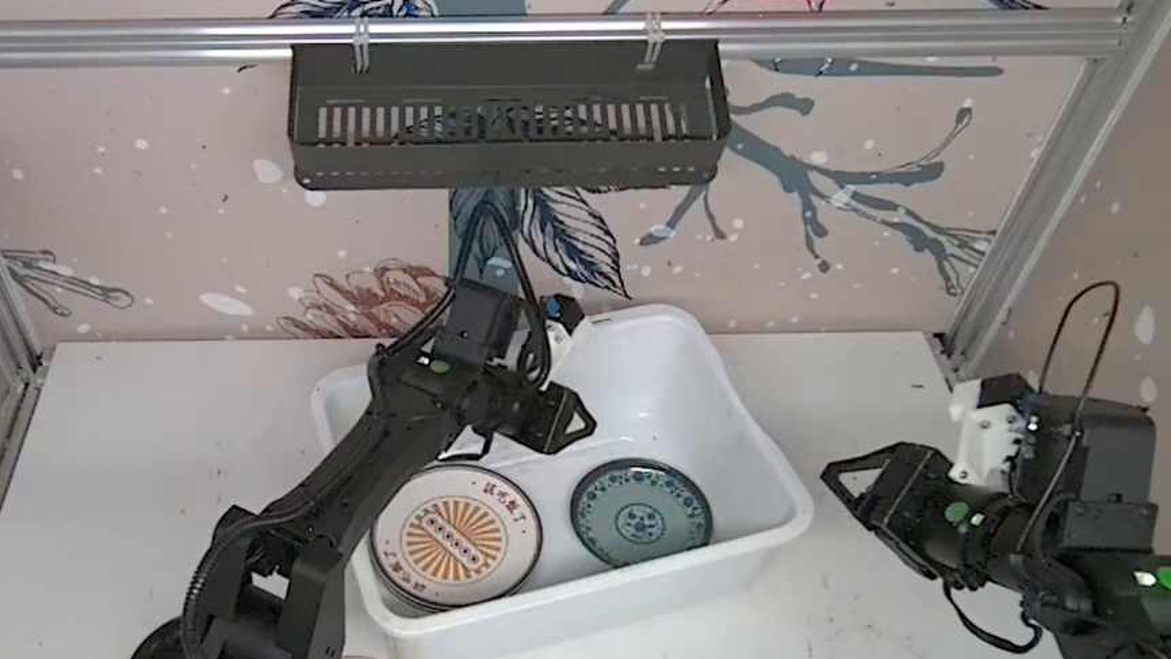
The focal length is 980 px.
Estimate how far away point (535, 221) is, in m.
1.15
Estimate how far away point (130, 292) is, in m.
1.22
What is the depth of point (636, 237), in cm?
117.4
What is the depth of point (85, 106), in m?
1.01
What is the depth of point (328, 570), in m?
0.64
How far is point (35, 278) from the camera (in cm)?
119.8
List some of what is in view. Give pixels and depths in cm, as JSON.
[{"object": "black hanging wire basket", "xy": [363, 114], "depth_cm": 95.6}]
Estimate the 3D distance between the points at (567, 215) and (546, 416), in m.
0.33
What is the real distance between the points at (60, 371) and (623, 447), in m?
0.70
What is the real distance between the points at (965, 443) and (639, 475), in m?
0.44
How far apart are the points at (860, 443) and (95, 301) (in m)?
0.94
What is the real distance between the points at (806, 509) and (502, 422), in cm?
28.9
